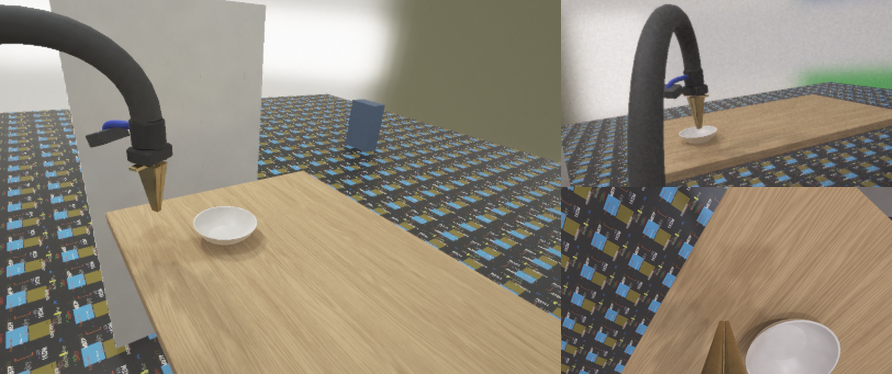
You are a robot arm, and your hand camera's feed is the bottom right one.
I'm wondering how far the bowl at pixel [794, 349] is from pixel [659, 349]. A rough figure will do. Answer: 22 centimetres
I'm wondering how far pixel [783, 276] is from pixel [821, 368]. A rough figure will do. Answer: 16 centimetres
I'm wondering how far pixel [667, 289] is from pixel [788, 345]. A rough figure will do. Answer: 94 centimetres
I'm wondering how far pixel [588, 357] is from pixel [587, 206]. A rough figure will do. Answer: 115 centimetres
What is the distance between the camera and pixel [821, 368]? A rough figure will do. Answer: 24 centimetres
does the bowl at pixel [794, 349] exceed 40 centimetres in distance from the camera
True or false? Answer: False
How far does pixel [587, 206] lie from the point of view of this shot? A rough figure will do. Answer: 87 centimetres
